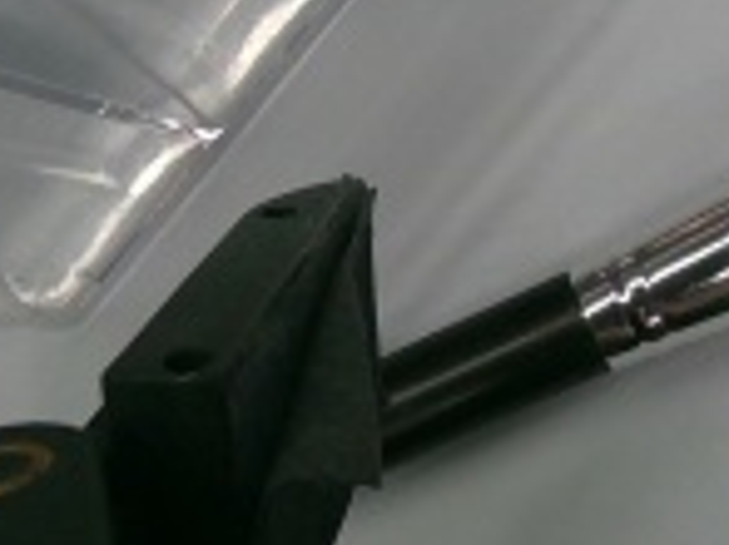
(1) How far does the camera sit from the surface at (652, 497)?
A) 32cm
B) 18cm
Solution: B
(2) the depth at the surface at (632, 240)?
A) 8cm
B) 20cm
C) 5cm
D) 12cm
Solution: B
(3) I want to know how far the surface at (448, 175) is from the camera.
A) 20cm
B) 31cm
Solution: A
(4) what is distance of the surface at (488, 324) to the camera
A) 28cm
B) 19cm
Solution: B
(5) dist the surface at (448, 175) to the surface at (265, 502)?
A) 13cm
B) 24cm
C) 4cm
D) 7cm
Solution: A
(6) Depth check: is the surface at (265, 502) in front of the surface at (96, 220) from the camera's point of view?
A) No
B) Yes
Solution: B
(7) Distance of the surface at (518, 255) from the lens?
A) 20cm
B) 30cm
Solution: A
